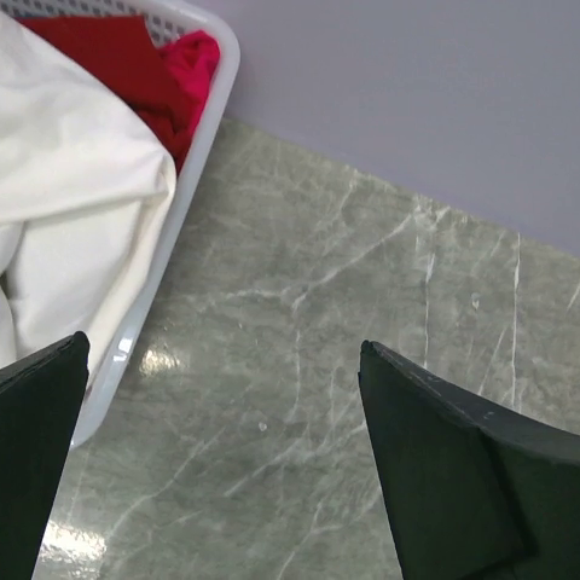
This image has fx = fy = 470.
**Question:** If I widen the canvas only on the side opposite where the dark red tee at pixel (x=116, y=62) lies relative to the gripper, do I extend the right or left edge?
**Answer:** right

**Question:** If each half of the frame held a separate inventory, which half's inventory, left or right, would contain the dark red tee at pixel (x=116, y=62)?
**Answer:** left

